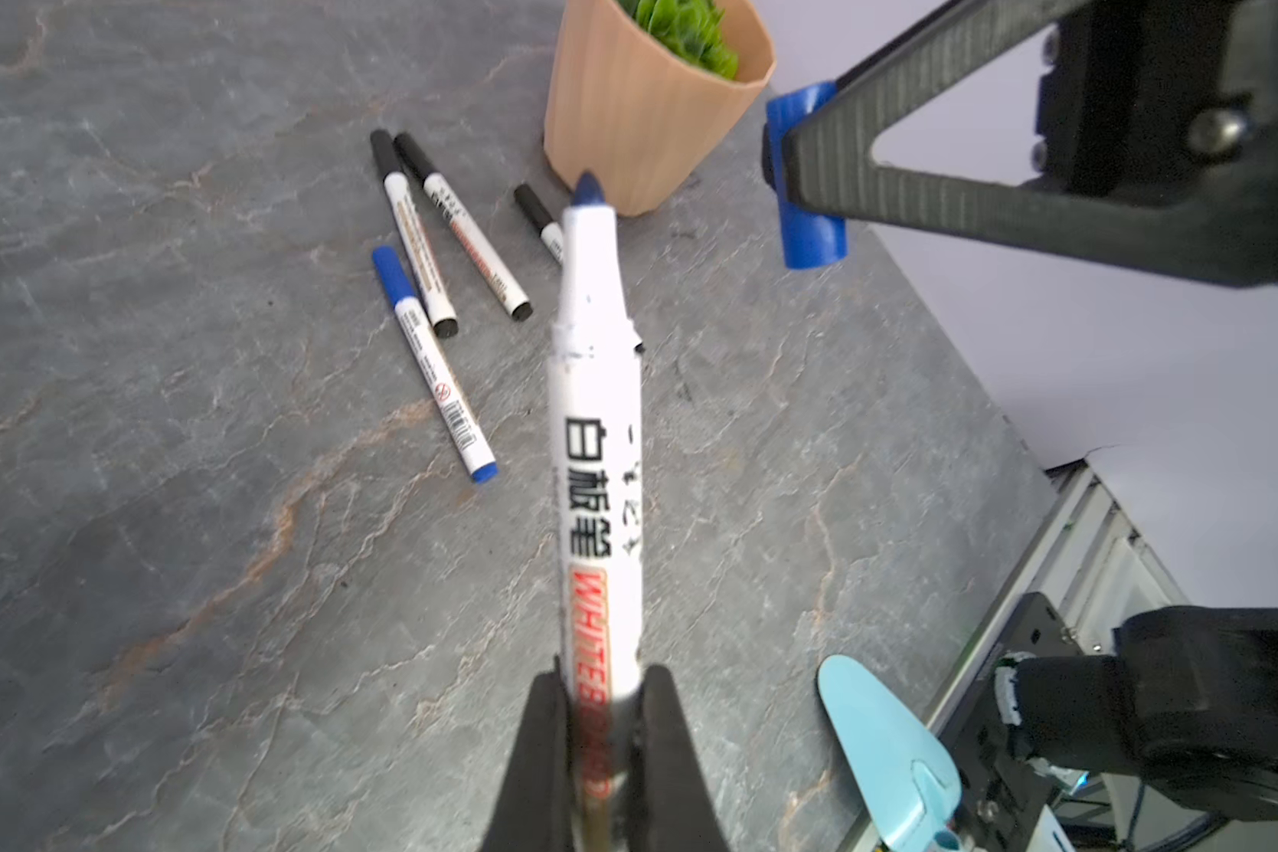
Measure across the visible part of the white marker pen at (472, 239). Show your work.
Actual size: about 13.8 cm
Endpoints: (400, 133), (526, 317)
Size in the image = sqrt((526 - 400)^2 + (317 - 133)^2) = 223 px
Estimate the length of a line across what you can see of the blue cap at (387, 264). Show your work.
Actual size: about 3.3 cm
Endpoints: (379, 246), (403, 298)
Size in the image = sqrt((403 - 379)^2 + (298 - 246)^2) = 57 px
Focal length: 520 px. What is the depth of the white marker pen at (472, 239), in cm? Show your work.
Depth = focal length * actual size / size in the image = 520 * 13.8 / 223 = 32.2 cm
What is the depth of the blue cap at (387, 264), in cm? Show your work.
Depth = focal length * actual size / size in the image = 520 * 3.3 / 57 = 30.1 cm
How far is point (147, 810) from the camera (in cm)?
17.9
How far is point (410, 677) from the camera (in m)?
0.23
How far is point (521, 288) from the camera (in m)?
0.33
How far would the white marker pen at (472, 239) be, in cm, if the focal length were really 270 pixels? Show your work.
Depth = focal length * actual size / size in the image = 270 * 13.8 / 223 = 16.7 cm
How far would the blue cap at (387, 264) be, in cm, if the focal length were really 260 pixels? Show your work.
Depth = focal length * actual size / size in the image = 260 * 3.3 / 57 = 15.1 cm
